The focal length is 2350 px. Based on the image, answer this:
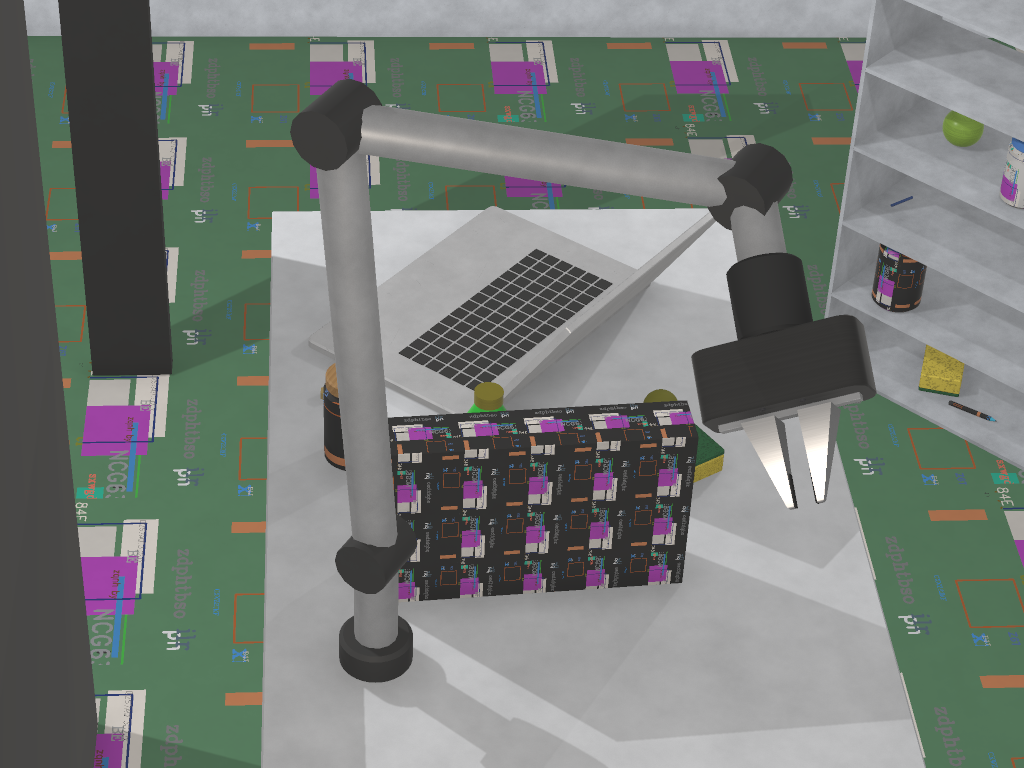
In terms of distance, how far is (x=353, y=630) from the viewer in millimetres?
2253

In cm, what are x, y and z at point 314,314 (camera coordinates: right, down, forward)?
(-22.8, -8.0, 270.5)

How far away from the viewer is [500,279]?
108.29 inches

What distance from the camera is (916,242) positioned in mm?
3923

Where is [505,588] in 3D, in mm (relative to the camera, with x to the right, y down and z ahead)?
(-6, 204, 2343)

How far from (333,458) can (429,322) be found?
0.880 feet

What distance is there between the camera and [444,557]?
7.564 ft

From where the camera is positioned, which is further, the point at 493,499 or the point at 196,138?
the point at 196,138

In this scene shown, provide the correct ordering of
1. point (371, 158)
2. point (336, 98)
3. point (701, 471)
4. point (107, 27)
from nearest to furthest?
point (336, 98)
point (701, 471)
point (107, 27)
point (371, 158)

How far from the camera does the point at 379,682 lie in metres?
2.243

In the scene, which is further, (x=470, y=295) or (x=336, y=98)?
(x=470, y=295)

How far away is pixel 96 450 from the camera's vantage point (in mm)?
3894

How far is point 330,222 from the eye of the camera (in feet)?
6.406

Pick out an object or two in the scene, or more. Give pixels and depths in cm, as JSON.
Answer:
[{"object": "box", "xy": [544, 498], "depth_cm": 227.5}]

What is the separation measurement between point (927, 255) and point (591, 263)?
4.137ft

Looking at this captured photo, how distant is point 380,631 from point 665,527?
30.8 cm

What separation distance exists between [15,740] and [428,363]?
23.91 inches

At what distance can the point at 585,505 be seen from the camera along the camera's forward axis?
2289 millimetres
